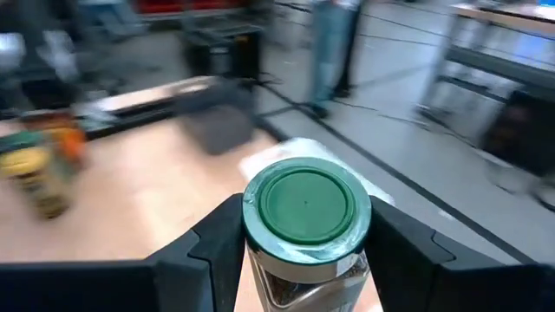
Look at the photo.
[request] If a grayscale depth render shows close things white and distant things black, which would be blacker, the green-lidded jar at (307, 206) or the yellow-lidded jar at (26, 164)?
[reply] The yellow-lidded jar
[request] Does the green-lidded jar at (307, 206) fail to be farther from the camera than the yellow-lidded jar at (26, 164)?
[reply] Yes
[request] To keep a tool well away from the yellow-lidded jar at (26, 164), on which side of the green-lidded jar at (307, 206) should it wait, right or left in the image?
[reply] Right
[request] From the viewpoint of someone looking back toward the camera, is the yellow-lidded jar at (26, 164) on their left or right?
[reply] Right
